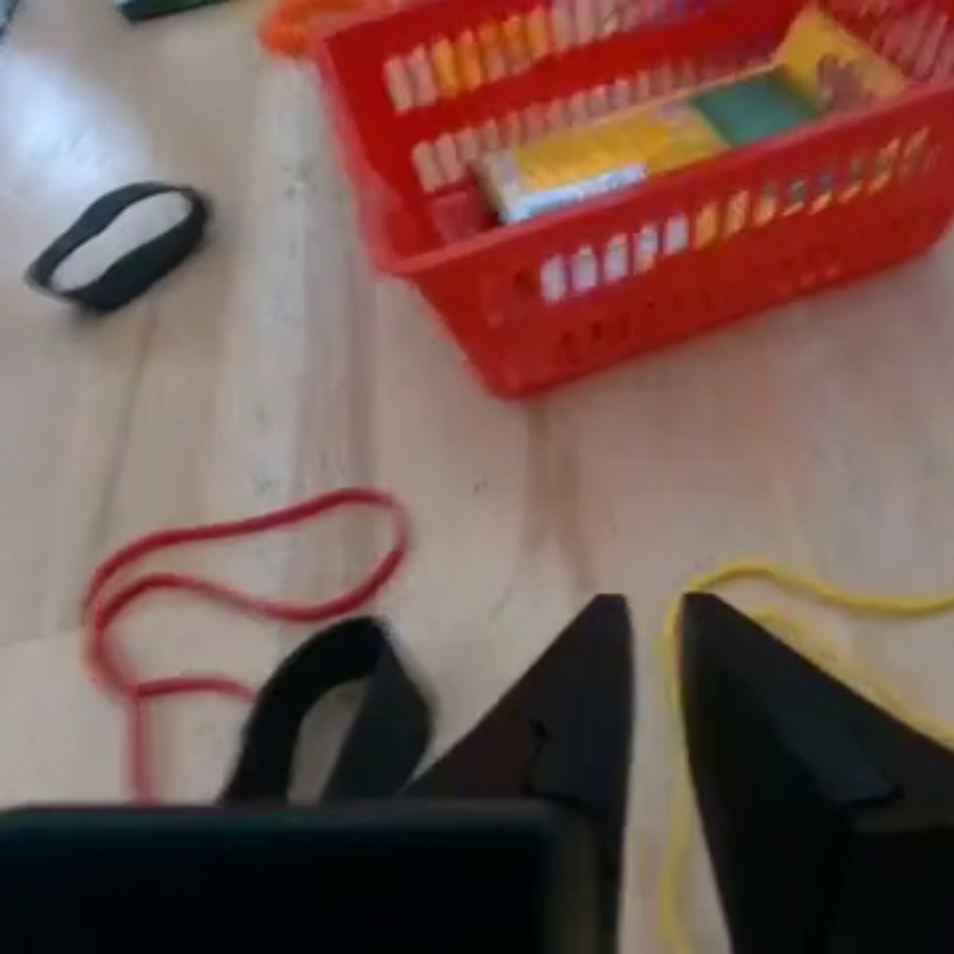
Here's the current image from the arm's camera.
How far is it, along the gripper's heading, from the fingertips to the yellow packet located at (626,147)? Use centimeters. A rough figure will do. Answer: The fingertips would come level with the yellow packet located at (626,147) after a forward move of 17 cm.
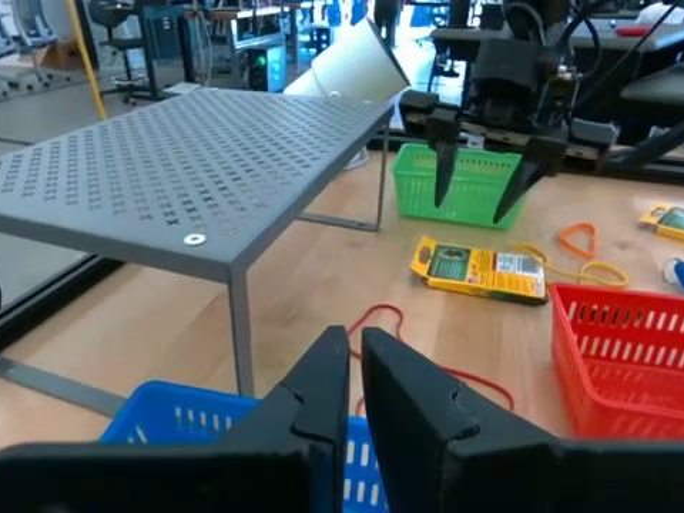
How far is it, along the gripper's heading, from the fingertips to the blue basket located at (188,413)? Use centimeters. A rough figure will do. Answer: The fingertips would come level with the blue basket located at (188,413) after a forward move of 10 cm.
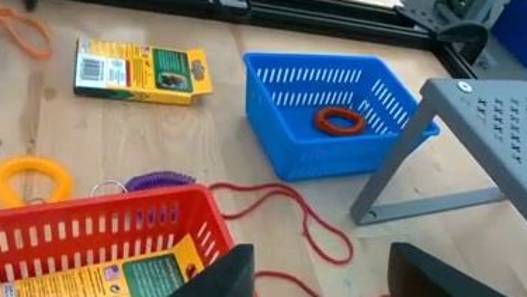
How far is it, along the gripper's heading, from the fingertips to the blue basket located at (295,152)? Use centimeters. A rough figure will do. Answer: The fingertips would come level with the blue basket located at (295,152) after a forward move of 24 cm.
